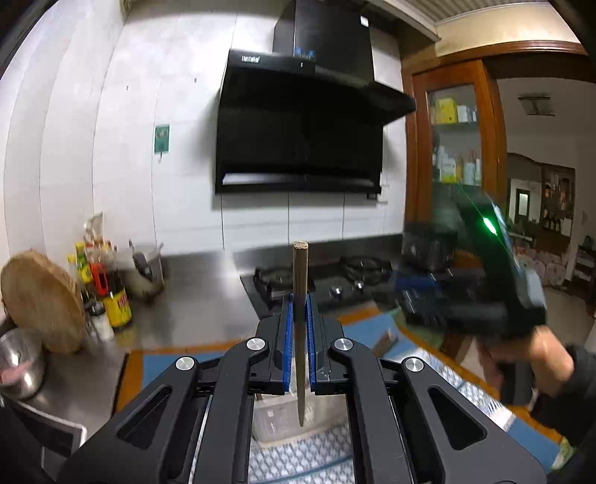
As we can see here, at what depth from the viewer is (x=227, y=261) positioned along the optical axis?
1.041m

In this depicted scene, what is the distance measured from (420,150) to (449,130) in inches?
10.10

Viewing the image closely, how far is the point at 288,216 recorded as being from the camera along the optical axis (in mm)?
1142

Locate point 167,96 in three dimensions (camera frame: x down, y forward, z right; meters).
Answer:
(-0.658, 0.763, -0.608)

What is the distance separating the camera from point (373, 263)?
1095mm

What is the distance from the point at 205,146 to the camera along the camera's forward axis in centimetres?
90.3

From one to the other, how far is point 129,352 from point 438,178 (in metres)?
1.723

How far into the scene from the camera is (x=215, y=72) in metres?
0.818

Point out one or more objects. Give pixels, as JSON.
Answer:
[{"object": "patterned mat", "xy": [298, 458]}]

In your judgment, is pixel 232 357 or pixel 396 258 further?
pixel 396 258

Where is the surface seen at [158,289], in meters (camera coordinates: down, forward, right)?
(0.199, 0.791, -0.576)

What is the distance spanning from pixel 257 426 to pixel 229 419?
0.299 meters

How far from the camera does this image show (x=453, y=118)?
3.397ft

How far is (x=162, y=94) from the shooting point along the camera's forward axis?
75.0cm

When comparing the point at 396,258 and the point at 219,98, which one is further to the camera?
the point at 396,258

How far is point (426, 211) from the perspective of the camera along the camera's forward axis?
4.415ft

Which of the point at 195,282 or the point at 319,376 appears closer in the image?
the point at 319,376

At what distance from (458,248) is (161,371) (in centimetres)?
151.1
